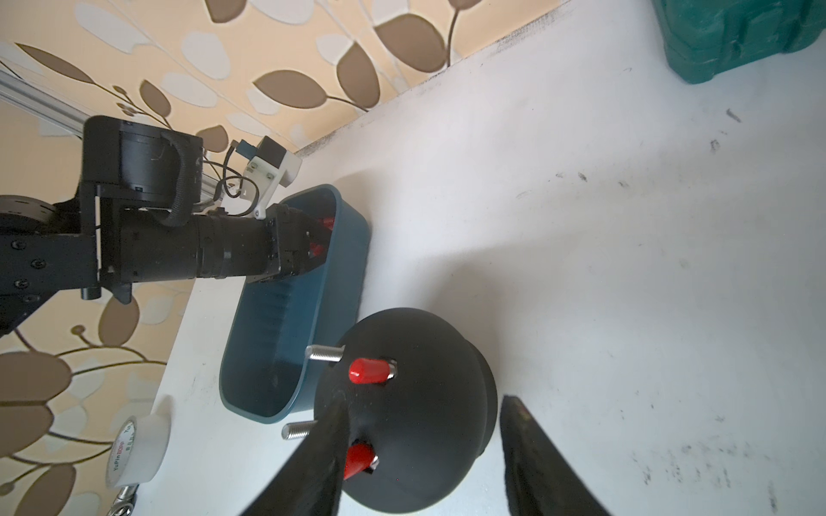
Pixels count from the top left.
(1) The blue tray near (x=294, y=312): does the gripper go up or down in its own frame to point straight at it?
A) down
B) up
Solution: A
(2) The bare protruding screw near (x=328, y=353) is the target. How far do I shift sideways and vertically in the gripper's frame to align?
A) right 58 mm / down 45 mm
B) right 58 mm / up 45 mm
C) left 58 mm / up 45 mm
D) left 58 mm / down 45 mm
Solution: D
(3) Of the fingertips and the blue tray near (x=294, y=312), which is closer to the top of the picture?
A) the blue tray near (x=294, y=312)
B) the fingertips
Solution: A
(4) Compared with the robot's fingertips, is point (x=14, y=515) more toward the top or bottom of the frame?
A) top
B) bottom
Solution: B
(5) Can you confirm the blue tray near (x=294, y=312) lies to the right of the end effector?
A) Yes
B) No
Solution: B
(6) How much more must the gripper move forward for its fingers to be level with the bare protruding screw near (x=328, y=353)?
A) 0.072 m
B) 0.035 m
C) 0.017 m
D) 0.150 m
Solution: A
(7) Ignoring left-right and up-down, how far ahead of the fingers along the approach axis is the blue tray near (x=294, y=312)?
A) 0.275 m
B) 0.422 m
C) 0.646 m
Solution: A
